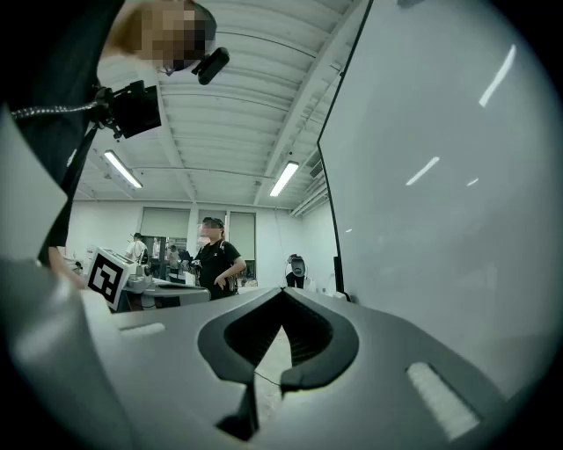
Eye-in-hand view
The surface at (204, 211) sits 3.63m from the camera.
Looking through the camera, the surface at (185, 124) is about 1.35m away.
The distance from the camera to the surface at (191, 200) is 3.23m.
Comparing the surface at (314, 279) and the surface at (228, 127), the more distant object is the surface at (314, 279).
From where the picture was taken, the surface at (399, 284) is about 0.21m away.
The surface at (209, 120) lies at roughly 1.39m from the camera.
